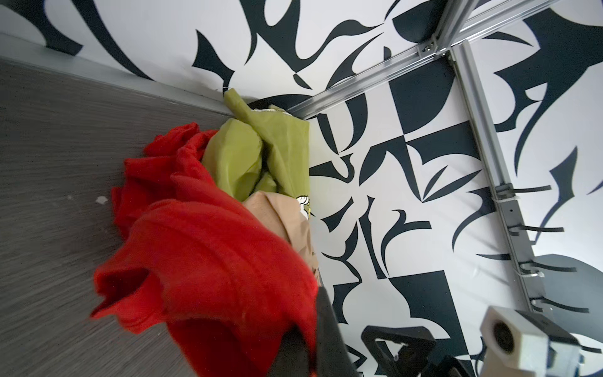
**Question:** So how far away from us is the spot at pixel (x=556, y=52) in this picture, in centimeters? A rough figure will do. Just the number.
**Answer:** 41

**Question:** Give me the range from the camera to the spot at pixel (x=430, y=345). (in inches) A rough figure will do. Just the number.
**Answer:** 9

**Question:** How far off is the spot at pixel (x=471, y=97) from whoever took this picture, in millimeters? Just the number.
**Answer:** 440

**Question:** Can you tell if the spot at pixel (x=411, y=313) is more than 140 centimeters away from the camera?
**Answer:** No

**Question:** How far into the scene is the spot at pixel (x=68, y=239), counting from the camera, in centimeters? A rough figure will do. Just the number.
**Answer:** 16

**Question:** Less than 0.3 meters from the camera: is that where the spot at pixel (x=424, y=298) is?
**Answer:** No

